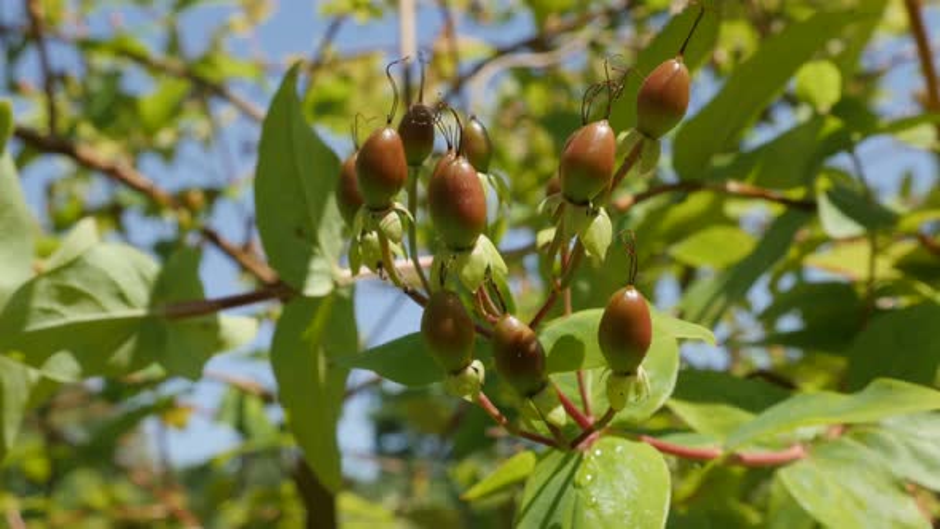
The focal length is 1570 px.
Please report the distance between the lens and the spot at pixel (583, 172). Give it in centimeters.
Approximately 15.8 cm.

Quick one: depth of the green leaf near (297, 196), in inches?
Approximately 8.2 in.

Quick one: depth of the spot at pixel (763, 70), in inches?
Approximately 8.3 in.

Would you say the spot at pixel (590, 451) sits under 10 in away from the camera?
Yes.

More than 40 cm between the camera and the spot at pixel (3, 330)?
No.

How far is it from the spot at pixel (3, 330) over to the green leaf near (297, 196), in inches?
Approximately 1.6 in.

